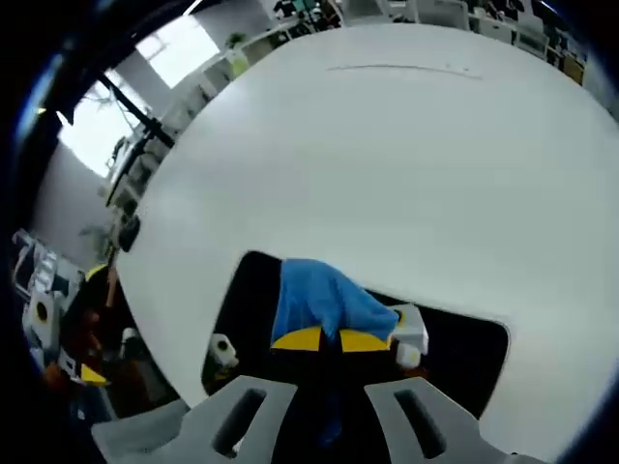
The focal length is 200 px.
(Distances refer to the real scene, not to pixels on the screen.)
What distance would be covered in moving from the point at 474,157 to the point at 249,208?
0.238m

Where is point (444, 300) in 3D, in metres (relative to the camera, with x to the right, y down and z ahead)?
(0.083, 0.043, 0.113)

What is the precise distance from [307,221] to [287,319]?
87 mm

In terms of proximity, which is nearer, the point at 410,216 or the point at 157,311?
the point at 410,216

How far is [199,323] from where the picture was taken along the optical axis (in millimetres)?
173

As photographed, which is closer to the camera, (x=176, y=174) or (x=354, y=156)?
(x=354, y=156)

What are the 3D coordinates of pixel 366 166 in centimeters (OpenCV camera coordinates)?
(4.3, -6.4, 17.8)

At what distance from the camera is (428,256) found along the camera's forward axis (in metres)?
0.129

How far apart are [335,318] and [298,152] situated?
185 mm

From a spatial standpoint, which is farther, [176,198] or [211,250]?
[176,198]

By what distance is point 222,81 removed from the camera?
3.183m

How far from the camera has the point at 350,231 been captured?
0.158 m

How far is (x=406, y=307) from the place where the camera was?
0.115 meters

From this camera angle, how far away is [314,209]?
178 millimetres

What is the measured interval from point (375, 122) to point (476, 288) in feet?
0.640

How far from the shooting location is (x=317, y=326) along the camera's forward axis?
0.338ft

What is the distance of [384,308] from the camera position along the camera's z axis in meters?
0.104

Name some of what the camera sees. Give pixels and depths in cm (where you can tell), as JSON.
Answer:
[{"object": "mirror", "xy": [464, 358]}, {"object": "blue cloth", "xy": [319, 300], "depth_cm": 11.0}]
